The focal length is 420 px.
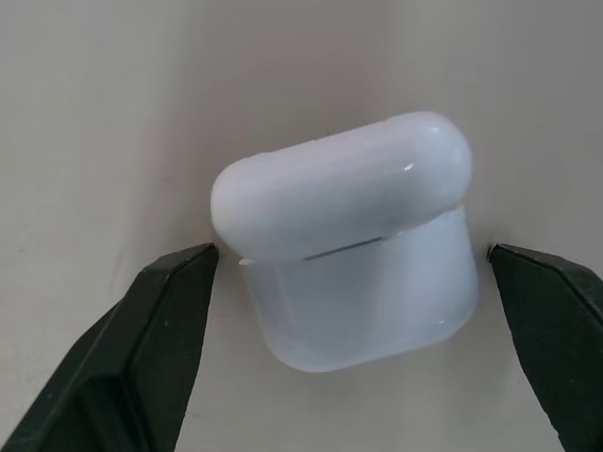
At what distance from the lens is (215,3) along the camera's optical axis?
0.09 metres

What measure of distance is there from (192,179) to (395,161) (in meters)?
0.05

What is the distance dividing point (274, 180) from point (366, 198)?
0.02 metres

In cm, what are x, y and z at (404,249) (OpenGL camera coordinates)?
(2.1, -0.5, -8.3)

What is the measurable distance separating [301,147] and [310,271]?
0.97 inches

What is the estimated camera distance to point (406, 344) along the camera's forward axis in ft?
0.30

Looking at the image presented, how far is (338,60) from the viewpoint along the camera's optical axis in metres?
0.09

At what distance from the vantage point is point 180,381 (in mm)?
74

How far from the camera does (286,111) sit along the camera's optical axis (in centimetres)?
9.4

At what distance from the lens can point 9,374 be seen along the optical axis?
10.6 cm

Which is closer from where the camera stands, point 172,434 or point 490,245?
point 172,434

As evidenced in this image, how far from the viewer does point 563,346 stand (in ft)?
0.23

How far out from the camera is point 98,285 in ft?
0.34

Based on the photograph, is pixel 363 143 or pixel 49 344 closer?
pixel 363 143

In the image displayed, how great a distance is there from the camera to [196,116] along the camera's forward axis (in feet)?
0.32

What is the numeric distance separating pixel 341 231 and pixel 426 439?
5.6 cm

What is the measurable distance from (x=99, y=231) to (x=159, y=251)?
15 mm

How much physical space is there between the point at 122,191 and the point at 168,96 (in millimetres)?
25

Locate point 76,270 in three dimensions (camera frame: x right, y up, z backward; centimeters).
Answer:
(-5.5, -1.1, -10.2)

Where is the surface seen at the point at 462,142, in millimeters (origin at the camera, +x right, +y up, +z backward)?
(31, 16, -80)

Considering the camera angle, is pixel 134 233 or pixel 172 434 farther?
pixel 134 233
